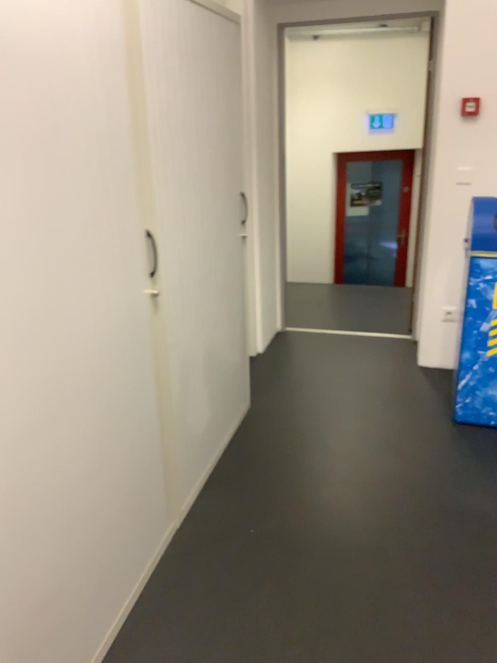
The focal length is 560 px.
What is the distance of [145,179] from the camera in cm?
168

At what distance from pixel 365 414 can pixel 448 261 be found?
3.33ft

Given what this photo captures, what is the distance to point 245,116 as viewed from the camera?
3.23 meters

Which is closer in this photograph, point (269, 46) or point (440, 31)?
point (440, 31)

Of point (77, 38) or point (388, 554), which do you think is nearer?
point (77, 38)

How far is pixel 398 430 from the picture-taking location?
2771 millimetres

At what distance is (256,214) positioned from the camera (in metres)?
3.52

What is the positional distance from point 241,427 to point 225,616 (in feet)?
3.88

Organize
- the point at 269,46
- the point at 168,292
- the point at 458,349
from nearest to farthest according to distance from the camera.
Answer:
the point at 168,292
the point at 458,349
the point at 269,46

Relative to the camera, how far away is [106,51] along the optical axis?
1.46 meters

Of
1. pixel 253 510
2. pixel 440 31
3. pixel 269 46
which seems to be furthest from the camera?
pixel 269 46

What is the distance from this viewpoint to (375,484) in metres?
2.36

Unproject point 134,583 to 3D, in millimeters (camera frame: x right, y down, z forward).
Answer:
(-373, 854, 1842)

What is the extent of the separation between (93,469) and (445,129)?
8.48ft

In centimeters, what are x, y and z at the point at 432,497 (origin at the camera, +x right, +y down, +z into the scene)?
(75, 70, 226)

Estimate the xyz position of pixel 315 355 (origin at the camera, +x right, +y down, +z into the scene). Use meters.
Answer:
(0.46, 0.20, 3.71)

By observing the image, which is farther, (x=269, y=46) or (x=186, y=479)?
(x=269, y=46)

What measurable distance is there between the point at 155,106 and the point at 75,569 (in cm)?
136

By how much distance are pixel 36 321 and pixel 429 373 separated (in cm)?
265

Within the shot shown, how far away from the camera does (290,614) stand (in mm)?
1747

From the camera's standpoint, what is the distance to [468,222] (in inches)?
119

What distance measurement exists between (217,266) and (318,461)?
3.26 feet

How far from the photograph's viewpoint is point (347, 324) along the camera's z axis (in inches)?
167
